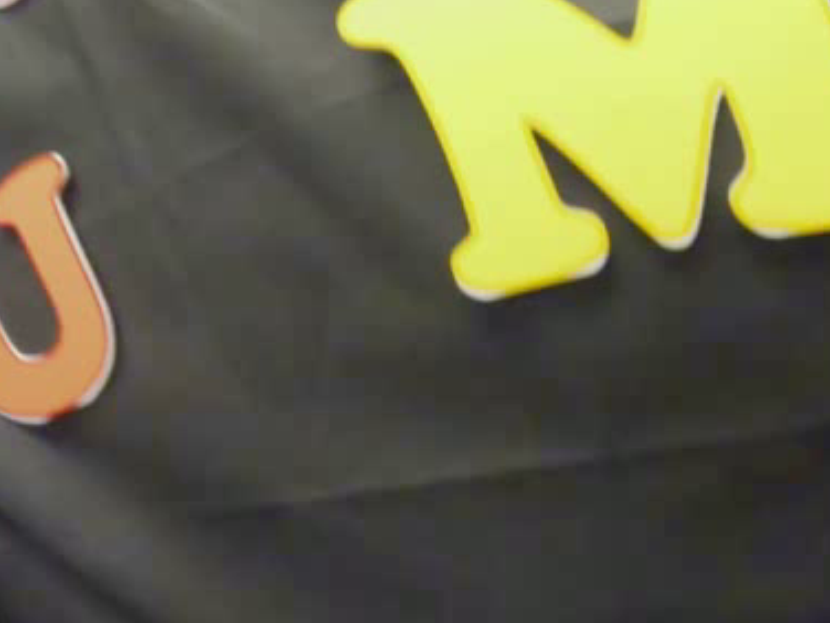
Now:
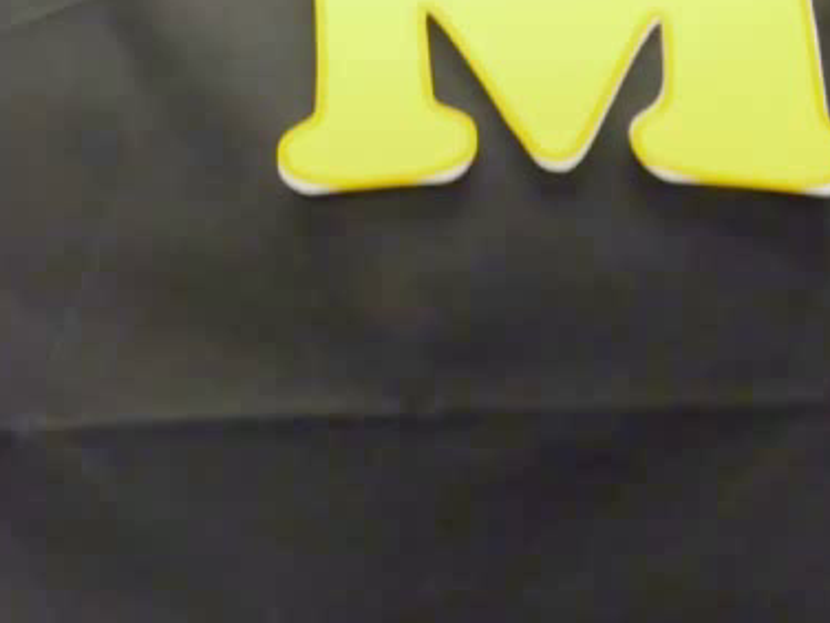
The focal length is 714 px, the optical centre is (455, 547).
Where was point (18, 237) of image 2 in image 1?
[252, 351]
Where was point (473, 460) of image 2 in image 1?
[672, 491]
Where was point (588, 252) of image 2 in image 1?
[723, 307]
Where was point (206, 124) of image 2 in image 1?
[378, 243]
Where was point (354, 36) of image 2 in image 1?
[478, 159]
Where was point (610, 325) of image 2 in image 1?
[761, 365]
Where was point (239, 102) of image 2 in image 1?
[401, 224]
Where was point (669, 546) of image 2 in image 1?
out of view
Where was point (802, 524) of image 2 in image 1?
out of view
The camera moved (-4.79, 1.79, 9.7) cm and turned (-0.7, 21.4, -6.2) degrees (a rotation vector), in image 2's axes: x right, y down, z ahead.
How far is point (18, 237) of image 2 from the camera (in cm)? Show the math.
Same point in image 1: (252, 351)
Lens distortion: too large to triangulate
Depth: about 38.3 cm
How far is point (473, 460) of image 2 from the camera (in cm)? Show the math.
Same point in image 1: (672, 491)
Lens distortion: too large to triangulate
Depth: about 49.8 cm
